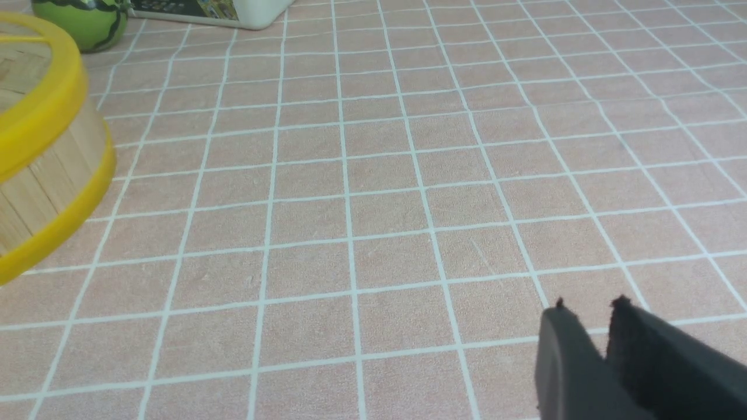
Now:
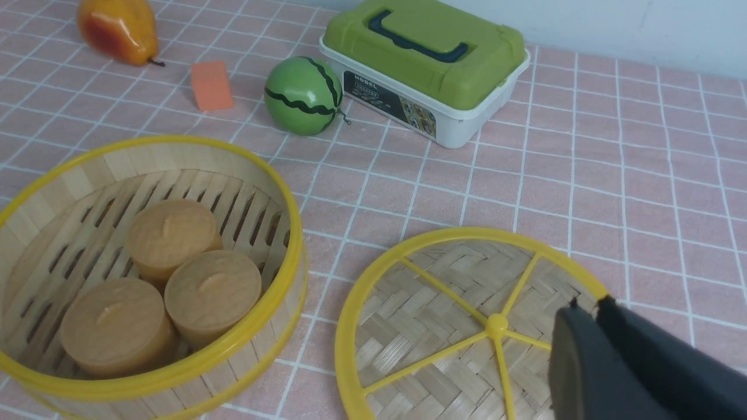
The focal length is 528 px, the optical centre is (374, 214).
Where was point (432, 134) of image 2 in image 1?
[234, 17]
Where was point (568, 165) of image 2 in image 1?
[377, 17]
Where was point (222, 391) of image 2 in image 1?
[5, 244]
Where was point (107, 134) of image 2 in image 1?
out of view
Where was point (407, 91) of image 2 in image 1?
out of view
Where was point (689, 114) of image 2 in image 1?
out of view
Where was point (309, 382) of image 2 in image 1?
[127, 229]
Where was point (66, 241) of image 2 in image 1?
out of view
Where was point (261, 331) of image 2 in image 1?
[38, 159]
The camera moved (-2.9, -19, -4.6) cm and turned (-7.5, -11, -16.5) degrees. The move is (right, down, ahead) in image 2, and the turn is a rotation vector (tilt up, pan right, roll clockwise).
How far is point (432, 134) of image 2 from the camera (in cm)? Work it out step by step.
In image 1: (234, 17)
Lens distortion: small
Without the rotation = (234, 17) rotated by (7.5, 11, 16.5) degrees = (405, -79)
Disparity in y = -79 − 134 = -213 px
Pixels from centre = -79 − 214 = -293 px
Depth = (focal length × move down − pixels from centre × move ahead) ÷ disparity = (528 × (-19) − (-293) × (-4.6)) ÷ (-213) = (-10032 − 1347.8) ÷ (-213) = -11379.8 ÷ (-213) = 53.4 cm
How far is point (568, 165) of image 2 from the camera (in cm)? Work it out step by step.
In image 1: (377, 17)
Lens distortion: small
Without the rotation = (377, 17) rotated by (7.5, 11, 16.5) degrees = (554, -48)
Disparity in y = -48 − 165 = -213 px
Pixels from centre = -48 − 214 = -262 px
Depth = (focal length × move down − pixels from centre × move ahead) ÷ disparity = (528 × (-19) − (-262) × (-4.6)) ÷ (-213) = (-10032 − 1205.2) ÷ (-213) = -11237.2 ÷ (-213) = 52.8 cm
